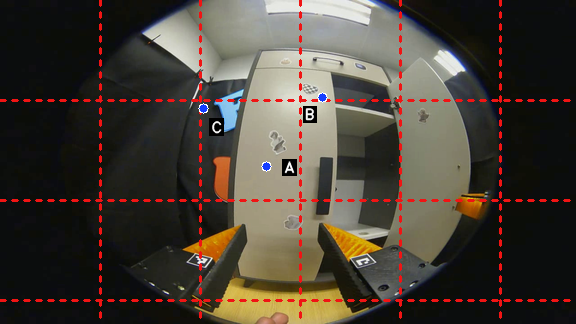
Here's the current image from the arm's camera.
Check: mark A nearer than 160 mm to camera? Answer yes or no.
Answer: No.
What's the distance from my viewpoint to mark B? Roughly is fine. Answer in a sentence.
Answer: It's roughly 321 mm from the lens.
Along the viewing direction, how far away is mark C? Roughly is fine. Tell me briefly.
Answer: Maybe 712 mm.
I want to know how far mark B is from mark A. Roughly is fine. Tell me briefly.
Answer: Straight line: 239 mm.
